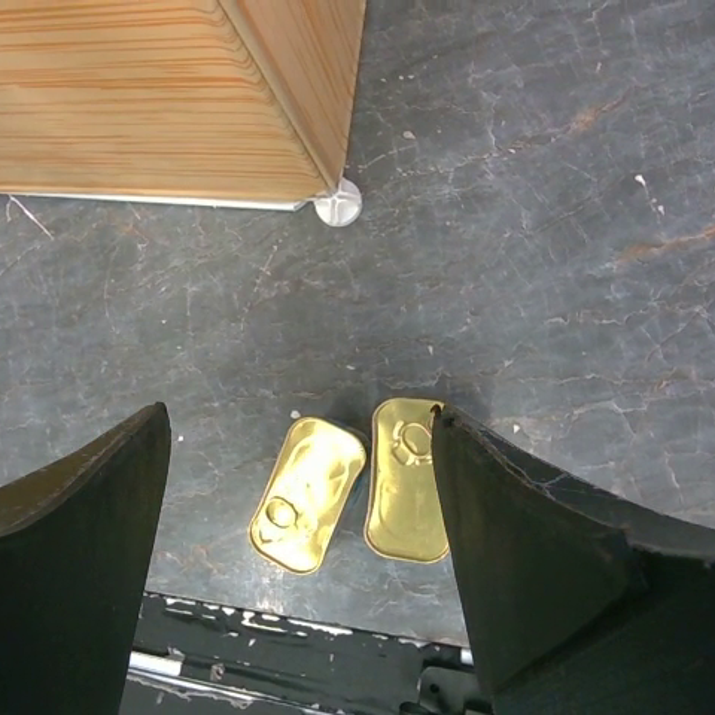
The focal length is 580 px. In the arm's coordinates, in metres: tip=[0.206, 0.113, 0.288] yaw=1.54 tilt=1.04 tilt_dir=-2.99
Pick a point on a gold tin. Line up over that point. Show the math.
Gold tin: pixel (321, 462)
Going straight down, the gripper lands at: (409, 426)
Gap right in the image ≈ -0.058 m
Gap up in the image ≈ -0.024 m
Image right, in the arm's axes = (cos(yaw), sin(yaw)) = (cos(1.54), sin(1.54)) = (0.031, 1.000)
Image up, in the arm's axes = (-sin(yaw), cos(yaw)) = (-1.000, 0.031)
Move = gap right · image right + gap up · image up = -0.058 · (0.031, 1.000) + (-0.024) · (-1.000, 0.031) = (0.022, -0.059) m
Target = tip + move = (0.206, 0.113) + (0.022, -0.059) = (0.228, 0.054) m
Length of the move = √(0.022² + (-0.059)²) = 0.063 m
Lined up before the move (within 0.02 m)? 0.063 ≥ 0.02, so no
